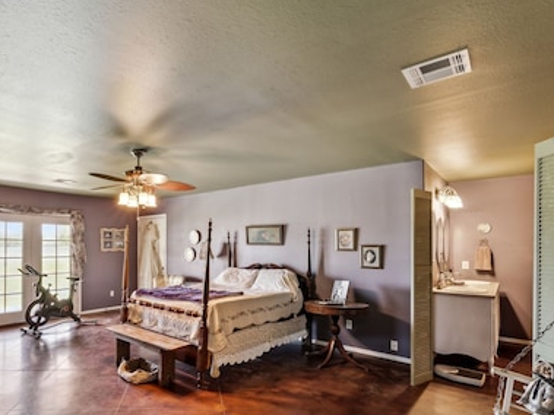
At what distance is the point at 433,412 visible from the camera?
3.12 m

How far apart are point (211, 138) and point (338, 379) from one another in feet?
9.37

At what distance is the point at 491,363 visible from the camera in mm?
3957

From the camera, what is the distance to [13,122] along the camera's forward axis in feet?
8.53

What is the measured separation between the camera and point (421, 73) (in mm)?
2392

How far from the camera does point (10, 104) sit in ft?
7.48

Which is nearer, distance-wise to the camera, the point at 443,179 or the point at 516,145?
the point at 516,145

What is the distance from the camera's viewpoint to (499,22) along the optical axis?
6.37 ft

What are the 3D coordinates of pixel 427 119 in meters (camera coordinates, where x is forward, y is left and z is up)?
(3.20, -1.14, 0.68)

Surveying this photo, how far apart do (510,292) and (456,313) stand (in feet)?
6.77

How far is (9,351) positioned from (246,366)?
3134mm

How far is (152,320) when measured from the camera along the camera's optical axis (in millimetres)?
3777

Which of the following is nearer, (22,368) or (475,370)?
(22,368)

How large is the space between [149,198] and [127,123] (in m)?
0.95

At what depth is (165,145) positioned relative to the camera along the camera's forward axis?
137 inches

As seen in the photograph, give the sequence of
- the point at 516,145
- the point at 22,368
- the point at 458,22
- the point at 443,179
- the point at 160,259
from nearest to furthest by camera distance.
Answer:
the point at 458,22, the point at 22,368, the point at 516,145, the point at 443,179, the point at 160,259

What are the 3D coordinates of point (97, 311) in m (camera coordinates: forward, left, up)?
(6.29, 3.73, -2.15)

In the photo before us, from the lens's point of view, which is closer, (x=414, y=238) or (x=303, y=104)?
(x=303, y=104)

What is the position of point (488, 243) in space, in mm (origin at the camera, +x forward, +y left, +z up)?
(6025, -3080, -613)

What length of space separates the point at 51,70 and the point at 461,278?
6324mm

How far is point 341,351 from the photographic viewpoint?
168 inches

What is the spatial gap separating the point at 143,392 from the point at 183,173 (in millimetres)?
2930

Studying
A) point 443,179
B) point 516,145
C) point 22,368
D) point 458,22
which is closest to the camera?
point 458,22
